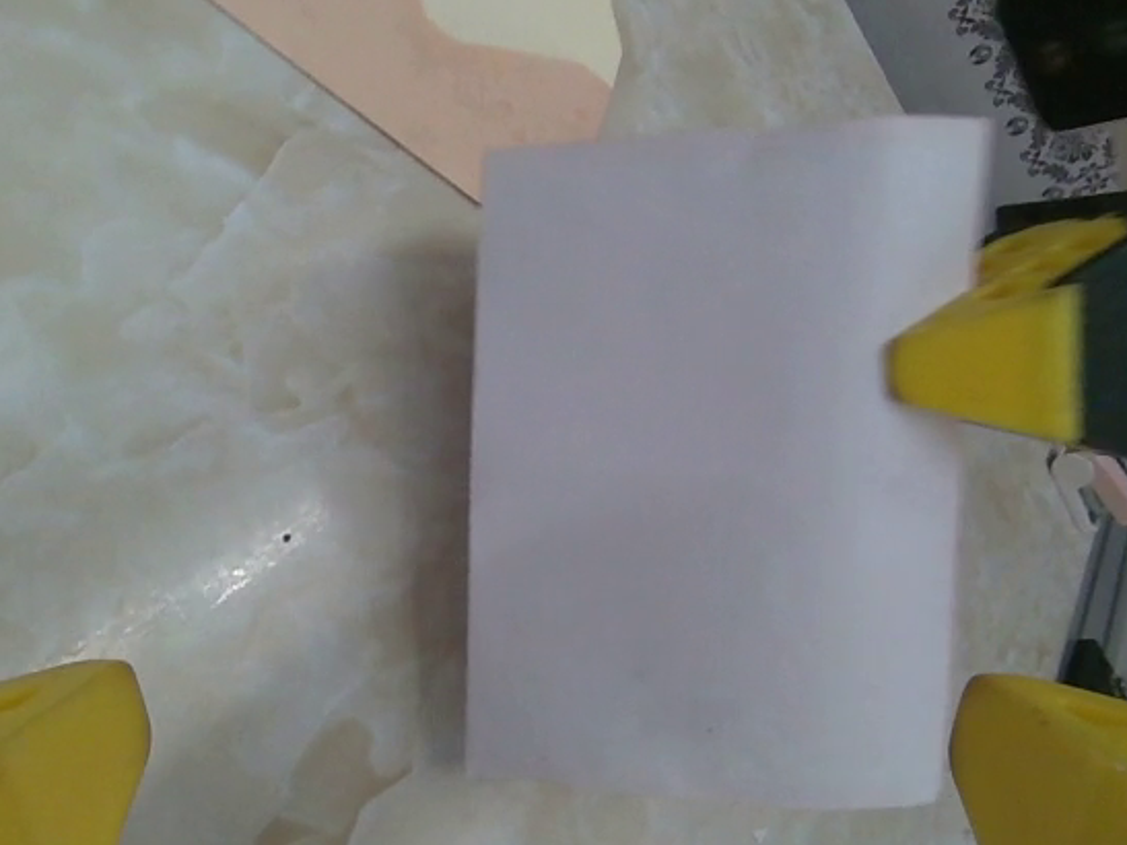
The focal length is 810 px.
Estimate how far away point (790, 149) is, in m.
0.187
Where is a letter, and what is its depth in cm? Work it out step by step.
Pixel: (711, 460)
Endpoints: (701, 791), (740, 133)
Apparent span = sqrt((740 - 701)**2 + (791 - 133)**2) = 659 px
True span ~ 15.8 cm
Depth = focal length * true span / apparent span = 810 * 15.8 / 659 = 19.4 cm
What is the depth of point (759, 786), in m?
0.194
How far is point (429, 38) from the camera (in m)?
0.313
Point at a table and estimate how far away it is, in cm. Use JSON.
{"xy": [104, 388], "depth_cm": 20.9}
